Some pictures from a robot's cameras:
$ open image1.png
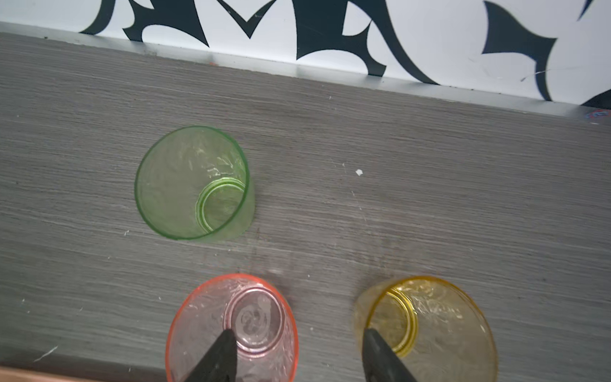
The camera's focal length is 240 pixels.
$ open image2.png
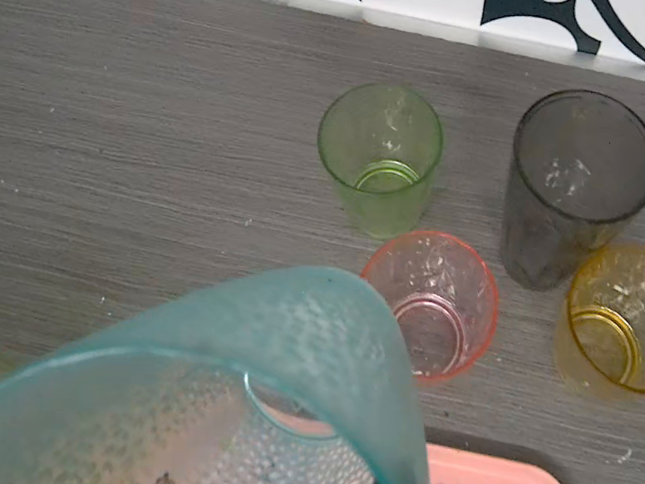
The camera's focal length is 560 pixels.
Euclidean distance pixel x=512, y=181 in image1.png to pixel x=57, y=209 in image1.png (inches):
20
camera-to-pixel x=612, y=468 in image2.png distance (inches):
14
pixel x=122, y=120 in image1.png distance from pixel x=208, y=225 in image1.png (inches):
7
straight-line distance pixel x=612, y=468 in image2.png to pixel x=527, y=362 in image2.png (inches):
3
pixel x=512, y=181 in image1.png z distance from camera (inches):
11
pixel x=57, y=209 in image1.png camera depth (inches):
10
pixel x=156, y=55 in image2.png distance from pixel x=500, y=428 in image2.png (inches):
17
